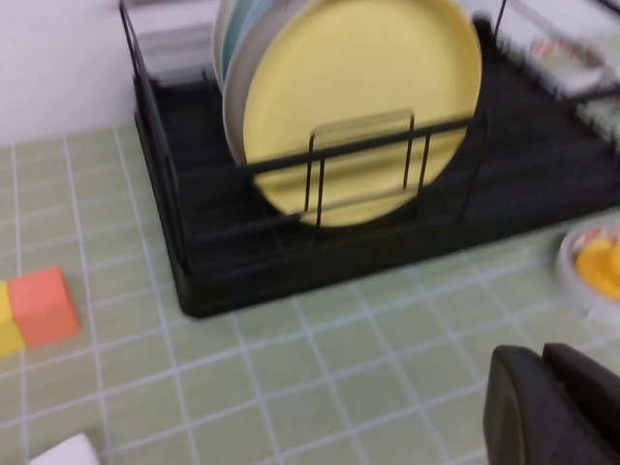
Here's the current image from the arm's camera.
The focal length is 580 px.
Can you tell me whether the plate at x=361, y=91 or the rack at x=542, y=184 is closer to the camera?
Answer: The plate.
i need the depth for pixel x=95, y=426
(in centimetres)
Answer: 40.4 centimetres.
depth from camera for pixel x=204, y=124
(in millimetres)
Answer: 647 millimetres.
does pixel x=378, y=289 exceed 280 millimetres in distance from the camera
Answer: Yes.
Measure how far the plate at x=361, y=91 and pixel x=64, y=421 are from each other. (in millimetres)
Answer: 334 millimetres.
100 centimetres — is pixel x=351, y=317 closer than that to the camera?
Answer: Yes.
